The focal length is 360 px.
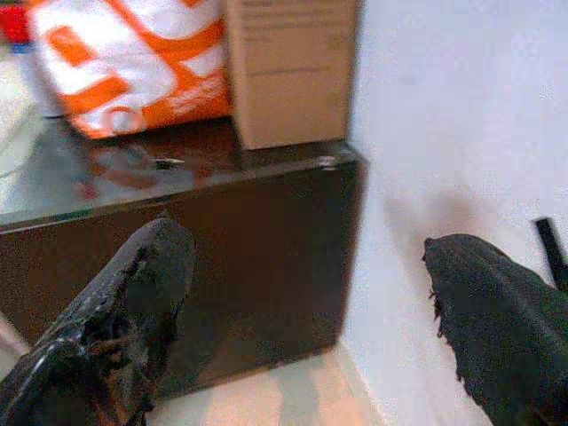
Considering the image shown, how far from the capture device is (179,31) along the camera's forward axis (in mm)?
563

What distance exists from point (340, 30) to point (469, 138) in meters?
0.260

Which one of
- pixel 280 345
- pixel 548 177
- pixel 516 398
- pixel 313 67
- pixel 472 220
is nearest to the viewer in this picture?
pixel 516 398

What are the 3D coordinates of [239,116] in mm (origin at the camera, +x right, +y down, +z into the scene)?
(-77, -163, 625)

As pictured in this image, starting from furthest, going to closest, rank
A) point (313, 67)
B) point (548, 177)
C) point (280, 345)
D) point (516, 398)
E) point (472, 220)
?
point (280, 345), point (313, 67), point (472, 220), point (548, 177), point (516, 398)

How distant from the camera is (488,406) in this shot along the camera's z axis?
0.075 metres

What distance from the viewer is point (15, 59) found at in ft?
2.114

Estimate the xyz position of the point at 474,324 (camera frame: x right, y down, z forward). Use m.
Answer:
(0.043, 0.025, 0.079)

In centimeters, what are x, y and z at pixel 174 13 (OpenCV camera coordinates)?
(-16.7, -30.2, 54.6)

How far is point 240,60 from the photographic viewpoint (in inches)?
20.19

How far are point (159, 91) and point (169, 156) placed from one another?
0.388 ft

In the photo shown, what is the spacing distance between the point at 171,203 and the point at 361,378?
64.7 cm

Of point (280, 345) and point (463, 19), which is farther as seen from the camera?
point (280, 345)

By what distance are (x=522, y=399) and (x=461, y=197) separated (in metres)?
0.370

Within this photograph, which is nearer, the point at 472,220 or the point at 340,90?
the point at 472,220

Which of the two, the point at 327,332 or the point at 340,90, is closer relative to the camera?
the point at 340,90

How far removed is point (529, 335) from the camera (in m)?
0.064

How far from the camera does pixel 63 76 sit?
1.895 feet

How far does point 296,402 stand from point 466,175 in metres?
0.682

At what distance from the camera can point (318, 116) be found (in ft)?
1.923

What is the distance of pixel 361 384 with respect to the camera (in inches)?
33.35

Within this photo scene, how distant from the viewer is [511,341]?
0.068 meters
